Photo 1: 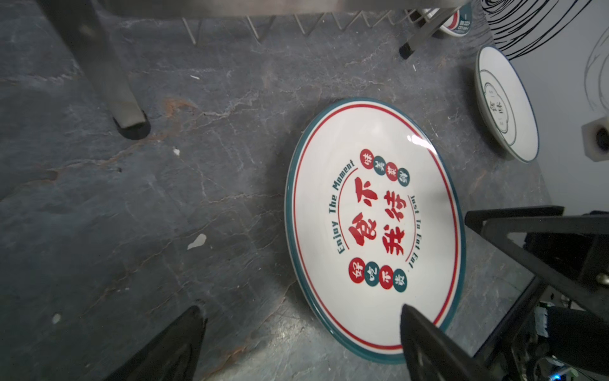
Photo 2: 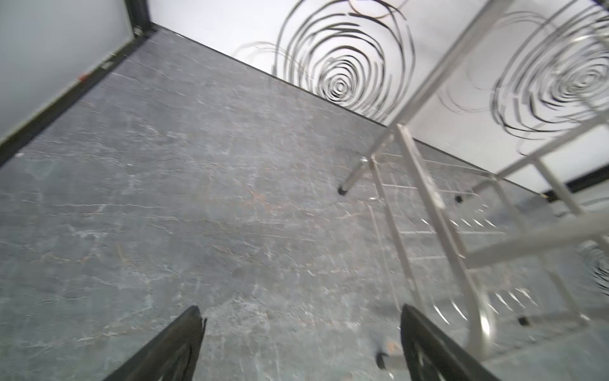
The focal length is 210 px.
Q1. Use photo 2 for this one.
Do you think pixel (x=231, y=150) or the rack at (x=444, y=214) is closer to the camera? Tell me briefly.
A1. It's the rack at (x=444, y=214).

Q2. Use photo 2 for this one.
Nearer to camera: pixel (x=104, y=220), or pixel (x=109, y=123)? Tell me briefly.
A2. Closer: pixel (x=104, y=220)

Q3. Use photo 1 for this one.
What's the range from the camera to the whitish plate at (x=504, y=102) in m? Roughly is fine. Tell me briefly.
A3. Its depth is about 0.39 m.

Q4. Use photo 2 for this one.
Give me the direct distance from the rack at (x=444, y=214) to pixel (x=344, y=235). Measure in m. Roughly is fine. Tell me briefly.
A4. 0.16 m

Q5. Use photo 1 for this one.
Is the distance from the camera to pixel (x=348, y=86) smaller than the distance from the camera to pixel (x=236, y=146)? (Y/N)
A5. N

